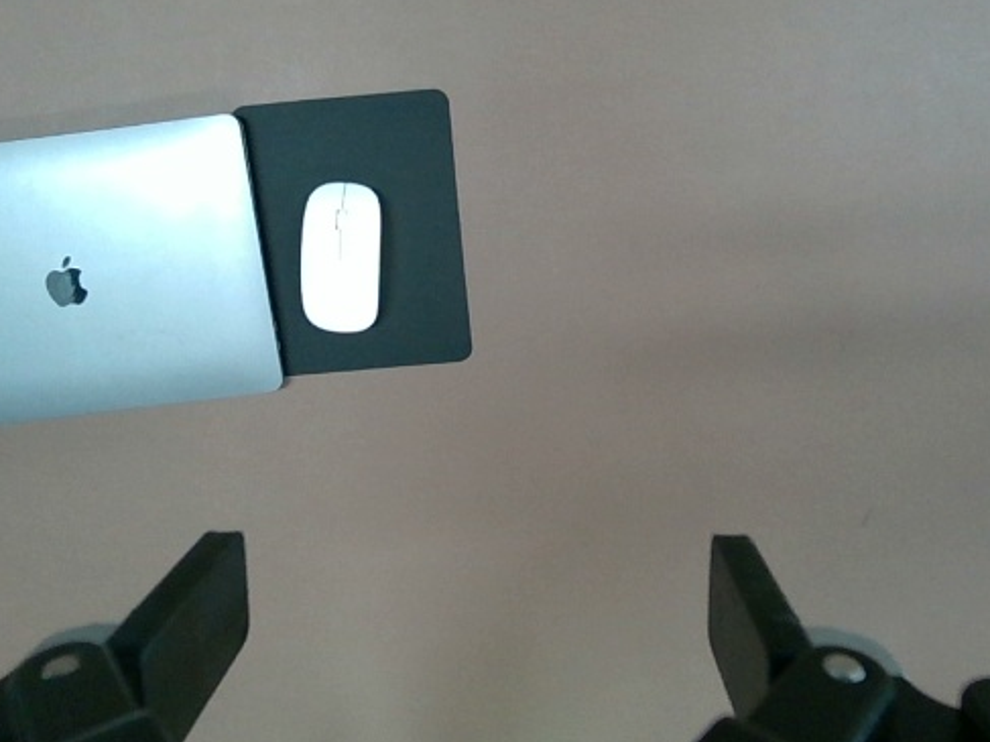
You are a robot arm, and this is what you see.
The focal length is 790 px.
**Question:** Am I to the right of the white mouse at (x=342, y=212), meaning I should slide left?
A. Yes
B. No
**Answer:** A. Yes

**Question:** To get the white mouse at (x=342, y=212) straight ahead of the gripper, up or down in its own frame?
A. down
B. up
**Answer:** B. up

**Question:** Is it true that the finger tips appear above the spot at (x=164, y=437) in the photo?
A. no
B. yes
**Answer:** A. no

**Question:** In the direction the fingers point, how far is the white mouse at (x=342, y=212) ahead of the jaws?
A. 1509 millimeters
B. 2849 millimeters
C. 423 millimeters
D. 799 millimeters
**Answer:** C. 423 millimeters

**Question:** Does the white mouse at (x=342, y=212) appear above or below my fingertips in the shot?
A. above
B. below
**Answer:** A. above

